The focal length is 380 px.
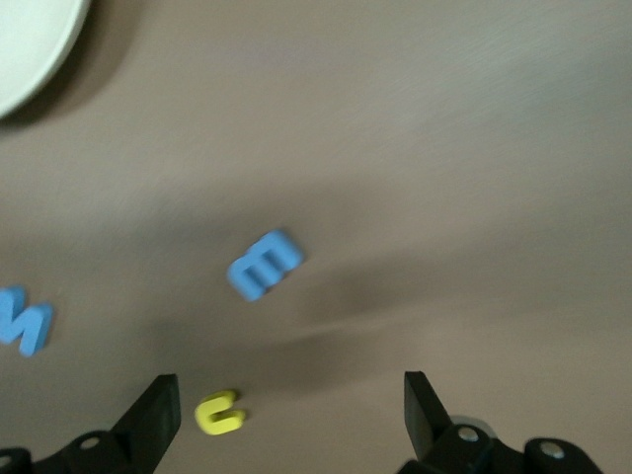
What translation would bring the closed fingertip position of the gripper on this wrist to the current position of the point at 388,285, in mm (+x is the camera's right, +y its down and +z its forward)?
(50, -33, 50)

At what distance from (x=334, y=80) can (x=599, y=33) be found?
0.423 ft

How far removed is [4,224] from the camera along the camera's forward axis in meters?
0.22

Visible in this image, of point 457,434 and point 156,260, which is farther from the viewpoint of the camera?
point 156,260

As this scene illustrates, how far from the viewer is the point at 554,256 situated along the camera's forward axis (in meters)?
0.20

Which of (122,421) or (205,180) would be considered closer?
(122,421)

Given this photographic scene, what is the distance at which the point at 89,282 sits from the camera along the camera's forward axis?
0.735 ft

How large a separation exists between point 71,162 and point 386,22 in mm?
184

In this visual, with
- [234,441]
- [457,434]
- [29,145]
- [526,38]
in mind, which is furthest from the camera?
[234,441]

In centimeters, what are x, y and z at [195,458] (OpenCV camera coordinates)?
(-8.0, 14.3, 24.5)

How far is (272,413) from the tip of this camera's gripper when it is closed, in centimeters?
8.7

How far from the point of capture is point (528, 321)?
0.21 m

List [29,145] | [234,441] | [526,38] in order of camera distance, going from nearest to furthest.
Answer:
[526,38] → [29,145] → [234,441]

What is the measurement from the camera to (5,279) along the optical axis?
22.7 cm

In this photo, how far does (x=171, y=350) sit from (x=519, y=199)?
0.708 ft

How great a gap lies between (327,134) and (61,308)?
0.620 ft

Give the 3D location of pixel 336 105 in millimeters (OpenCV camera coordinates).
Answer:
(9, -69, 196)

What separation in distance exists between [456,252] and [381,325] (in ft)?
0.19

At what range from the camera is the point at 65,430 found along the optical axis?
246 mm

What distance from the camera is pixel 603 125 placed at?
0.19m

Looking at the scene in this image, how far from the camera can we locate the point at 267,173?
20.5 cm

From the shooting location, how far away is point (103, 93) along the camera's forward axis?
20.2 cm

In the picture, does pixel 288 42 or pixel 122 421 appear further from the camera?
pixel 288 42

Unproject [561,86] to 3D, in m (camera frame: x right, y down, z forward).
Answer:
(0.121, -0.076, 0.188)

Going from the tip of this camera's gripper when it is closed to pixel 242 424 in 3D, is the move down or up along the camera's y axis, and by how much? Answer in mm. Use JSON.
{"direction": "down", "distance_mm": 56}

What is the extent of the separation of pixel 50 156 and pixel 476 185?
233 mm

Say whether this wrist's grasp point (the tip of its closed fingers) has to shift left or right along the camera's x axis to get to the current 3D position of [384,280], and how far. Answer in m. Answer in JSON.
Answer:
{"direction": "right", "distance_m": 0.048}
